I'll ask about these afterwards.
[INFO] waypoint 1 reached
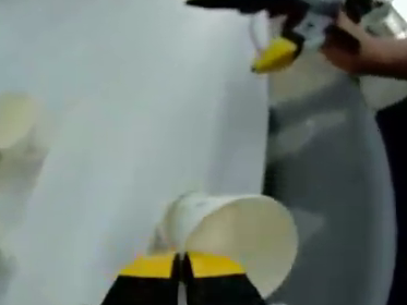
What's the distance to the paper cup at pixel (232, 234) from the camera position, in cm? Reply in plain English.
The camera sees the paper cup at pixel (232, 234) at a depth of 12.9 centimeters.

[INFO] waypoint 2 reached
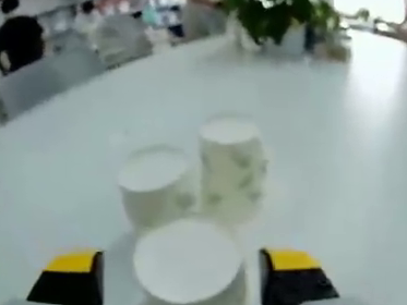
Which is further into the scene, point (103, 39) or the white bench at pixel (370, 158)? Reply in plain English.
Between point (103, 39) and the white bench at pixel (370, 158), the one lying at greater depth is point (103, 39).

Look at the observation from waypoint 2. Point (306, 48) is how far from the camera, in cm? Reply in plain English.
The distance from the camera to point (306, 48) is 70.4 centimeters.

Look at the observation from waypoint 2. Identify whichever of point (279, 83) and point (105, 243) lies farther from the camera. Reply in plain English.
Comparing how far point (279, 83) and point (105, 243) are from the camera, the farther is point (279, 83).

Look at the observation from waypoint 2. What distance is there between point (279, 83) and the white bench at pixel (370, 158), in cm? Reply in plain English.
Point (279, 83) and the white bench at pixel (370, 158) sit about 31.0 centimeters from each other.

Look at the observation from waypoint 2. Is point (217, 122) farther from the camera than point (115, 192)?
nope

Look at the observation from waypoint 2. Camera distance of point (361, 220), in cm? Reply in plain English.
The estimated depth of point (361, 220) from the camera is 19.3 centimeters.

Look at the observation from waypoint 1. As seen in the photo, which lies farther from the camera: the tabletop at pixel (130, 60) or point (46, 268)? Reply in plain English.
Between the tabletop at pixel (130, 60) and point (46, 268), the one lying at greater depth is the tabletop at pixel (130, 60).

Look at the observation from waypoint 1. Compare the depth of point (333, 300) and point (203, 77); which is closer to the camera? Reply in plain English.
Of point (333, 300) and point (203, 77), the lower depth value goes to point (333, 300).

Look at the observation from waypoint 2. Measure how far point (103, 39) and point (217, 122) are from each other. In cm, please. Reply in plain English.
As the crow flies, point (103, 39) to point (217, 122) is 261.1 centimeters.

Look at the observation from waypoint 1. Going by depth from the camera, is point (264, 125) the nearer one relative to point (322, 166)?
nope

